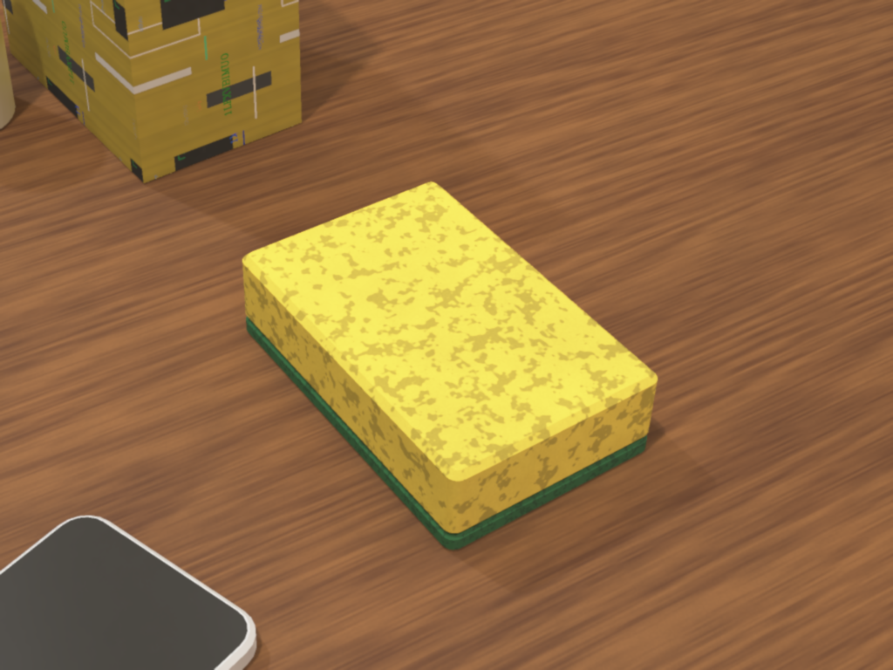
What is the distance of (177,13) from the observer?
1.745 ft

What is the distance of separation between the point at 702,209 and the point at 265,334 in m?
0.169

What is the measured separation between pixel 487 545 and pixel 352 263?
0.099m

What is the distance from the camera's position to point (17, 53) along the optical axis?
618mm

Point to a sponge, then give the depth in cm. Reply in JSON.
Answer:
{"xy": [447, 361], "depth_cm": 45.7}

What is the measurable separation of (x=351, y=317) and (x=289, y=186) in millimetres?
112

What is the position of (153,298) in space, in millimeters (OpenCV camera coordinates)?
(-95, -12, 520)

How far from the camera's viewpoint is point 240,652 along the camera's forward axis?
40.8cm

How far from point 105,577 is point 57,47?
0.776ft

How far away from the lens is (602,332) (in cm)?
46.9

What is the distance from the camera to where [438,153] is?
586 mm

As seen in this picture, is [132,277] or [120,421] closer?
[120,421]

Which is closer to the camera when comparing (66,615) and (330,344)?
(66,615)

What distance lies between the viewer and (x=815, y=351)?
51.3cm

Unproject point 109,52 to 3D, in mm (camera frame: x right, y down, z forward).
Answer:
(-114, -96, 543)

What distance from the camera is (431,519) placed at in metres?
0.446

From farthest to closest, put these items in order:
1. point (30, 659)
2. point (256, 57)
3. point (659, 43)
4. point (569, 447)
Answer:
1. point (659, 43)
2. point (256, 57)
3. point (569, 447)
4. point (30, 659)

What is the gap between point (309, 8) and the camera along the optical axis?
25.94 inches
